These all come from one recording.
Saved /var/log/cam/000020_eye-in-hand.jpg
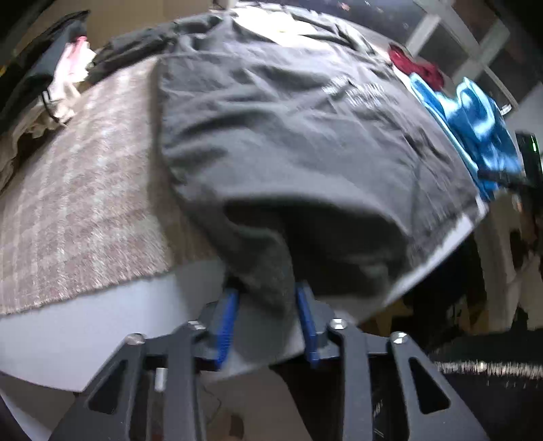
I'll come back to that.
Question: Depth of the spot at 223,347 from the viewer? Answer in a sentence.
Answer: It's about 7.3 cm away.

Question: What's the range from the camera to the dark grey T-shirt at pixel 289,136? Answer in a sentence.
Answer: It's roughly 12.8 cm from the lens.

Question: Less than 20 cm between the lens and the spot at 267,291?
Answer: Yes

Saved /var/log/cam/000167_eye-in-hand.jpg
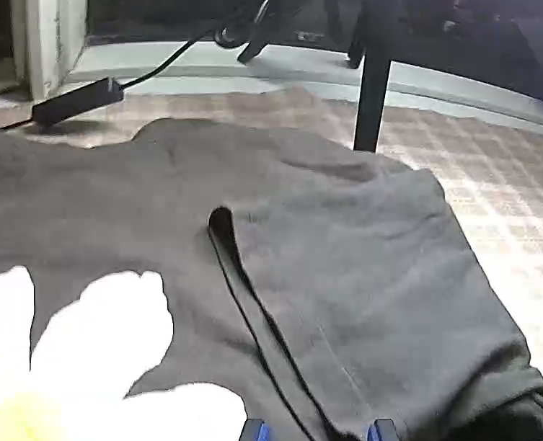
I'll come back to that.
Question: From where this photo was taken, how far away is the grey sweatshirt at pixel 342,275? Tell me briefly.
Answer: Maybe 19.4 cm.

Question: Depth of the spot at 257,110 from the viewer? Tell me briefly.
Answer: Somewhere near 31.8 cm.

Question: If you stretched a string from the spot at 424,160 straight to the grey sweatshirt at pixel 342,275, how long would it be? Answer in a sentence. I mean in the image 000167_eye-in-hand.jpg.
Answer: That's roughly 15.7 cm.

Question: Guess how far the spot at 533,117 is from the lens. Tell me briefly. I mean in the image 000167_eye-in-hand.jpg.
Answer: 44.3 cm, roughly.

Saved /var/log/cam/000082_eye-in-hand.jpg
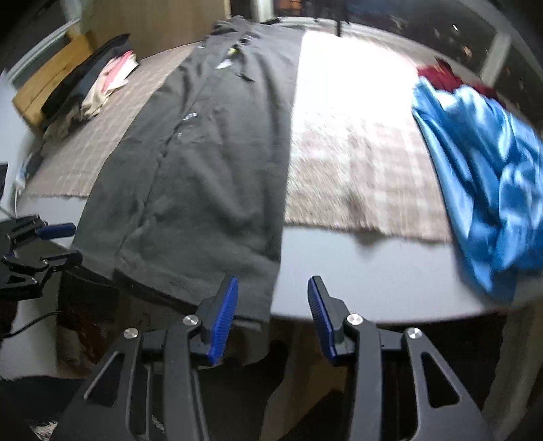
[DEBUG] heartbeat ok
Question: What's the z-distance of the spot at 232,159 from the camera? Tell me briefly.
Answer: 19.3 cm.

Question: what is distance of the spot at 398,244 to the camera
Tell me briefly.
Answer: Approximately 14.6 cm.

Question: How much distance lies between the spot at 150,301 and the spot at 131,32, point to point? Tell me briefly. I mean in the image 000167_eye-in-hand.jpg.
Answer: 28.7 cm

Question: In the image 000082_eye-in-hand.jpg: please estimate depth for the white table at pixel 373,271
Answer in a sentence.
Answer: It's roughly 14.0 cm from the lens.

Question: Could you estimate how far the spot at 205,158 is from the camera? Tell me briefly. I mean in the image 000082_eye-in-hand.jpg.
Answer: Close to 19.5 cm.

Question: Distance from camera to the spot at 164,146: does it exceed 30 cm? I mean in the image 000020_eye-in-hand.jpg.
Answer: No

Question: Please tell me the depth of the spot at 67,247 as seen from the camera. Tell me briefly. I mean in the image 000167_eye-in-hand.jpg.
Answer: Close to 19.4 cm.

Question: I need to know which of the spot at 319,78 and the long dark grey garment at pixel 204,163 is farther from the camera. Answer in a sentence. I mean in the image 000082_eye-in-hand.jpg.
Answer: The spot at 319,78 is the more distant one.

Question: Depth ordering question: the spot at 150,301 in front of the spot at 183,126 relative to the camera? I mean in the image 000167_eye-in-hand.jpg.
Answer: Yes

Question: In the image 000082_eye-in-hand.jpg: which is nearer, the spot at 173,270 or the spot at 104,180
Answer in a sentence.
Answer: I'd say the spot at 173,270.

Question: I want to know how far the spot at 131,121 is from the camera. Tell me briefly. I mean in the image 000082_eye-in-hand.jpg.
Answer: 23.2 cm from the camera.

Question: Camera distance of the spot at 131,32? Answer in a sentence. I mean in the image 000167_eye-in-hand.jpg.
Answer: Its depth is about 36.6 cm.

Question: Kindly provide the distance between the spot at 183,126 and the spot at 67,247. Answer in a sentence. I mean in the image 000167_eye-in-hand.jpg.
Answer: It's about 11.4 cm.

